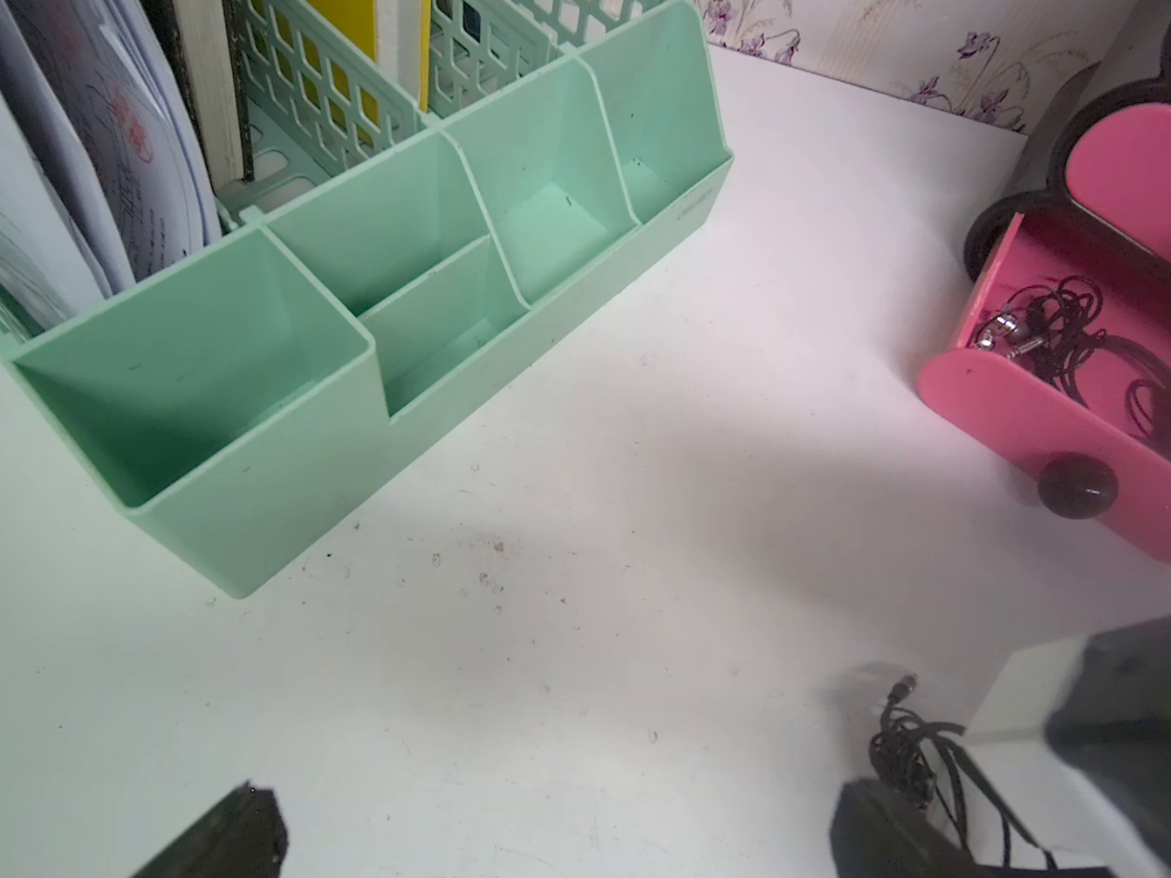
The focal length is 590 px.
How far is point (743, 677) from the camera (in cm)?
25.5
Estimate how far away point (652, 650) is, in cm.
25.3
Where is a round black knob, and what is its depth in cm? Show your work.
Pixel: (1074, 483)
Endpoints: (1077, 454), (1077, 518)
Apparent size = 518 − 454 = 64 px
Actual size ≈ 3.0 cm
Distance from the camera = focal length × actual size ÷ apparent size = 590 × 3.0 ÷ 64 = 27.7 cm
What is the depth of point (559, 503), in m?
0.273
